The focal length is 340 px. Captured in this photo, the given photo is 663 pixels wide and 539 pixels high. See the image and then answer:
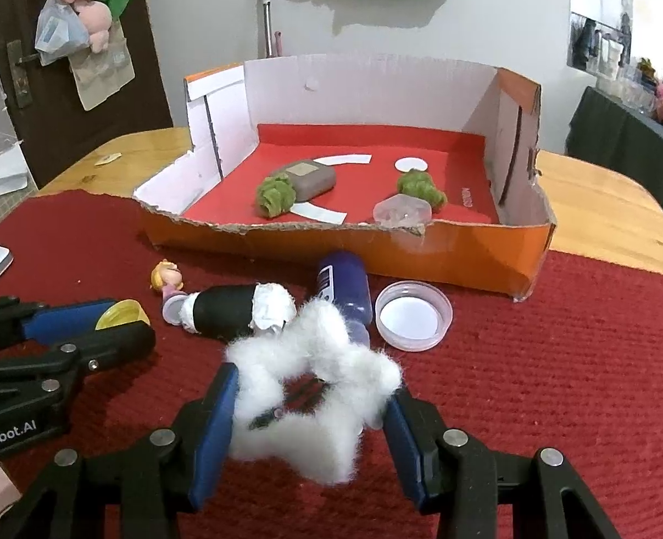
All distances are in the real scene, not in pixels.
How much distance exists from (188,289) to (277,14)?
1.307m

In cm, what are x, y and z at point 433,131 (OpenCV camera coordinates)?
(10.7, -14.3, 32.2)

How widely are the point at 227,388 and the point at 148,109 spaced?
1.648 meters

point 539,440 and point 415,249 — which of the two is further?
point 415,249

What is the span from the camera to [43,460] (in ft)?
0.363

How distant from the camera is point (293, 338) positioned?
0.118 m

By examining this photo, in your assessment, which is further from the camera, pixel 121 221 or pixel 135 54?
pixel 135 54

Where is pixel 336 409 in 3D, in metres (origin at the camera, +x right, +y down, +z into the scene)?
(0.002, 0.043, 0.098)

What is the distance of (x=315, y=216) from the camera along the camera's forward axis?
0.252 m

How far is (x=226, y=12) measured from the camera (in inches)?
41.31

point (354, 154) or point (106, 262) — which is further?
point (354, 154)

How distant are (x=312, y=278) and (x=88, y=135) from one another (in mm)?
1335

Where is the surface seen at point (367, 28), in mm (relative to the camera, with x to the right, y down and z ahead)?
(149, -880, 1009)

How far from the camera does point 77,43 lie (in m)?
0.712

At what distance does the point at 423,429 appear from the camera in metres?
0.079

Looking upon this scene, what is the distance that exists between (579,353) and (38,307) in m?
0.295

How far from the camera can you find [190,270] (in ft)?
0.721

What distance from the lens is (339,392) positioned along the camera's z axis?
4.02 inches

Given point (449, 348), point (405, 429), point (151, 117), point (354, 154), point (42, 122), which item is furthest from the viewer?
point (151, 117)

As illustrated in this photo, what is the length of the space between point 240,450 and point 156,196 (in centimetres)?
21.1

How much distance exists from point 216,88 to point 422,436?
1.077 feet

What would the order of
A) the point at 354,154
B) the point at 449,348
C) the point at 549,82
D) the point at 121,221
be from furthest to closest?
the point at 549,82 → the point at 354,154 → the point at 121,221 → the point at 449,348

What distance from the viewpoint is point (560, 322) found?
0.169 metres
